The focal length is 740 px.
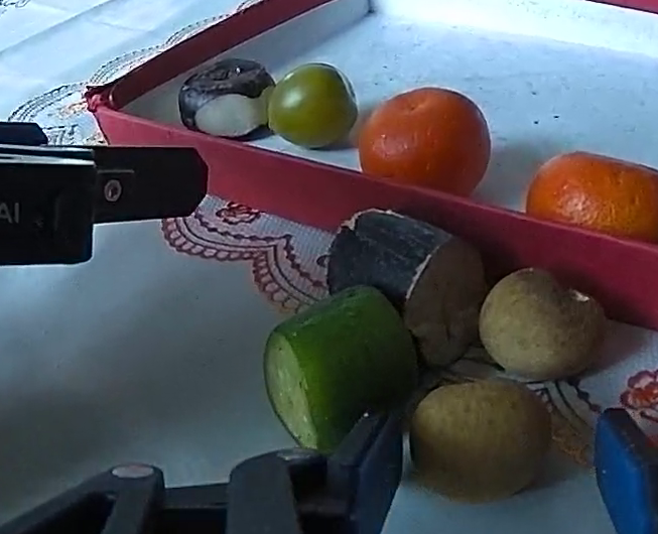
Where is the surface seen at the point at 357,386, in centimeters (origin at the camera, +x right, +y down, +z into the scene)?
(0.6, 2.7, 16.7)

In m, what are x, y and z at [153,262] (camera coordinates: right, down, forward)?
(-0.061, -0.001, 0.256)

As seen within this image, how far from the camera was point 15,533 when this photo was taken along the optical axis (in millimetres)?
76

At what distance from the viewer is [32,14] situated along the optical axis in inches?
21.06

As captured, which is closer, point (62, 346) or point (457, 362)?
point (457, 362)

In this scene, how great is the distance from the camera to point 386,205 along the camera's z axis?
22.0cm

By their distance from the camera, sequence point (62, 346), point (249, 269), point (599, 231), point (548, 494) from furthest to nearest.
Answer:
point (249, 269) → point (62, 346) → point (599, 231) → point (548, 494)

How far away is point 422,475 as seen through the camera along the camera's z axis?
0.473 feet

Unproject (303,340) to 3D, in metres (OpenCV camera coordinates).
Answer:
(-0.006, 0.016, 0.170)

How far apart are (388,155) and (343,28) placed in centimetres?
18.6

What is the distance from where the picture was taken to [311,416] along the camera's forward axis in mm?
166

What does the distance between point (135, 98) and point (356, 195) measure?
0.442ft

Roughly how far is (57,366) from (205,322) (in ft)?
0.158

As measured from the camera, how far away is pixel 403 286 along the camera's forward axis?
0.182 metres

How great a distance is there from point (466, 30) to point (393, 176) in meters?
0.174

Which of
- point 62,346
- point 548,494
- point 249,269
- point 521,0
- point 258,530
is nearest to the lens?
point 258,530

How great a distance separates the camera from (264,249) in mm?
252

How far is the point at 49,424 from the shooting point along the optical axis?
7.80 inches

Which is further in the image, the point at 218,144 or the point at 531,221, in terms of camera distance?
the point at 218,144

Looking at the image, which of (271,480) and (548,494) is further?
(548,494)

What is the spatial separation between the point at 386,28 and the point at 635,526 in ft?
1.108

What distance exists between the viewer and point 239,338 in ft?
0.717

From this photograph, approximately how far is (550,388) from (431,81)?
191 mm
